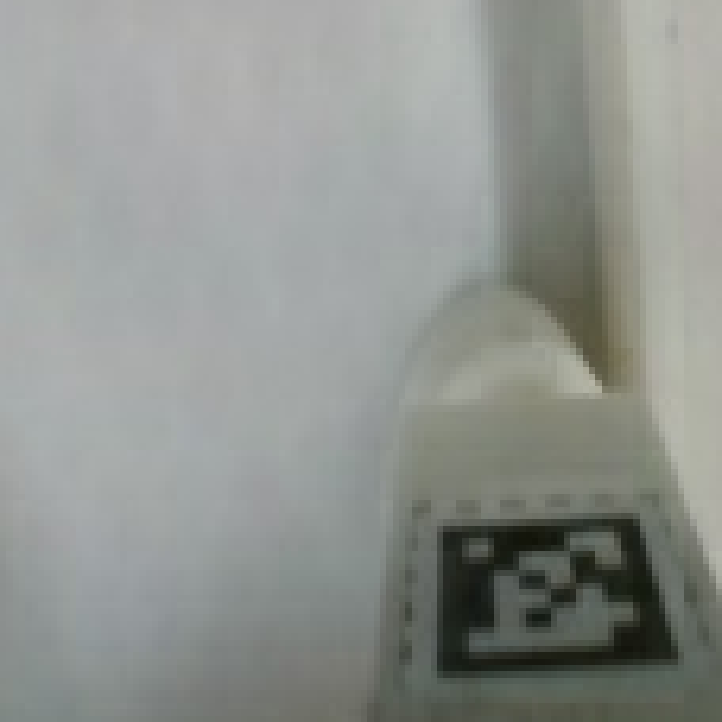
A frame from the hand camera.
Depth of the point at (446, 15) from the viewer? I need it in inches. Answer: About 5.9 inches.
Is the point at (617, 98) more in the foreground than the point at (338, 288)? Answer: Yes.
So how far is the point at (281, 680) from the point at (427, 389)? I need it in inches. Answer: About 1.5 inches.
